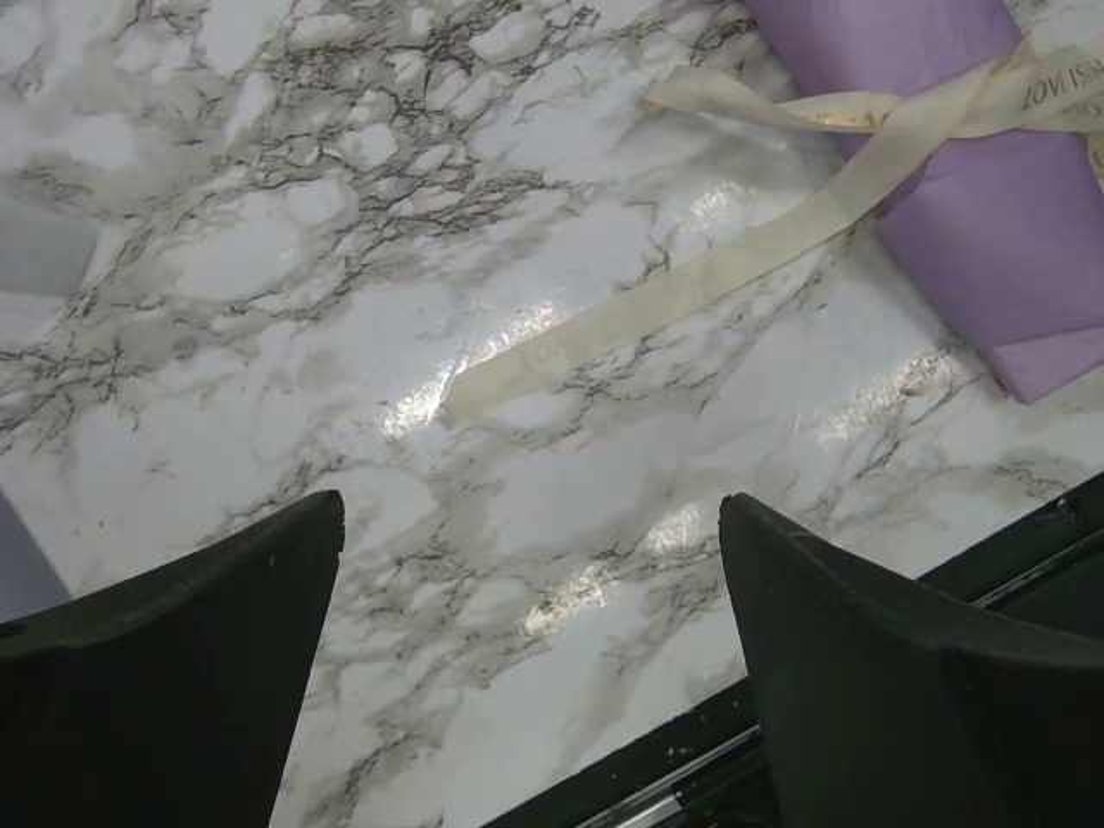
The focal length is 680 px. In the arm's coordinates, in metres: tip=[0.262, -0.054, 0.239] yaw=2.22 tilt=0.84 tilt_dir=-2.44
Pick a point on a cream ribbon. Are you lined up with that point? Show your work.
Cream ribbon: pixel (1009, 94)
Where the gripper would land, going straight down: (567, 443)
Gap right in the image ≈ 0.193 m
Gap up in the image ≈ 0.155 m
Image right, in the arm's axes = (cos(yaw), sin(yaw)) = (cos(2.22), sin(2.22)) = (-0.605, 0.797)
Image up, in the arm's axes = (-sin(yaw), cos(yaw)) = (-0.797, -0.605)
Move = gap right · image right + gap up · image up = 0.193 · (-0.605, 0.797) + 0.155 · (-0.797, -0.605) = (-0.240, 0.060) m
Target = tip + move = (0.262, -0.054) + (-0.240, 0.060) = (0.022, 0.006) m
Length of the move = √((-0.240)² + 0.060²) = 0.247 m
Lined up (within 0.02 m)? 0.247 ≥ 0.02, so no
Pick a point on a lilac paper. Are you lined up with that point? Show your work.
Lilac paper: pixel (994, 232)
Where the gripper would land, going straight down: (567, 443)
Gap right in the image ≈ 0.197 m
Gap up in the image ≈ 0.100 m
Image right, in the arm's axes = (cos(yaw), sin(yaw)) = (cos(2.22), sin(2.22)) = (-0.605, 0.797)
Image up, in the arm's axes = (-sin(yaw), cos(yaw)) = (-0.797, -0.605)
Move = gap right · image right + gap up · image up = 0.197 · (-0.605, 0.797) + 0.100 · (-0.797, -0.605) = (-0.199, 0.097) m
Target = tip + move = (0.262, -0.054) + (-0.199, 0.097) = (0.063, 0.043) m
Length of the move = √((-0.199)² + 0.097²) = 0.221 m
Lined up (within 0.02 m)? 0.221 ≥ 0.02, so no
